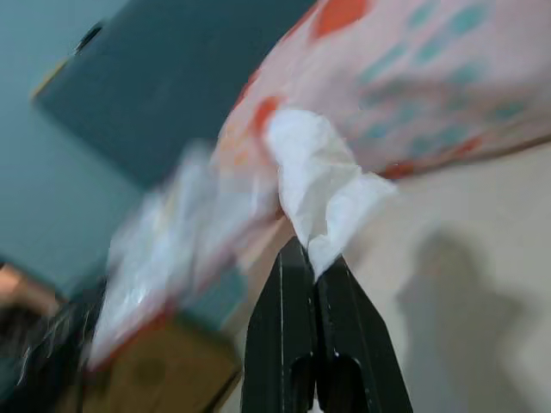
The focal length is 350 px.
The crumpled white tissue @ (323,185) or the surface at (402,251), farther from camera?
The surface at (402,251)

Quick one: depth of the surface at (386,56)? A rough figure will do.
21 cm

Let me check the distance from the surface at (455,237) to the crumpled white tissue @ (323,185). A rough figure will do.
12 cm

